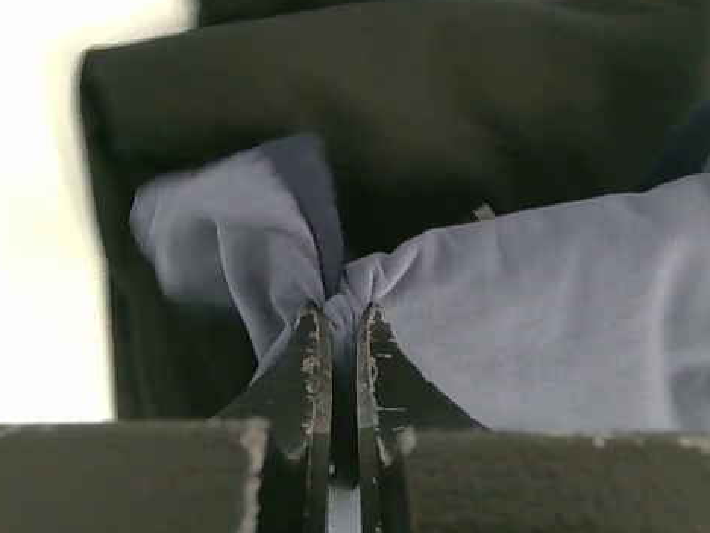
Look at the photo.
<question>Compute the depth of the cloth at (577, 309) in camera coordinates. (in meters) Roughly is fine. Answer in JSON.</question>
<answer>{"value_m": 0.16}</answer>
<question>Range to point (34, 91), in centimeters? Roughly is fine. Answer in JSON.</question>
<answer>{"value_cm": 17}</answer>
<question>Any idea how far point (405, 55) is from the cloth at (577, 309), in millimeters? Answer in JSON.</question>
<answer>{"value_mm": 91}</answer>
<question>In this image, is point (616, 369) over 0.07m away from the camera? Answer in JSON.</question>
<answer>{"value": true}</answer>
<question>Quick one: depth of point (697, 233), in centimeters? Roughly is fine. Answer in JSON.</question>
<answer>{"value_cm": 17}</answer>
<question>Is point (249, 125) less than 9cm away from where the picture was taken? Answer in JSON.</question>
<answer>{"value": false}</answer>
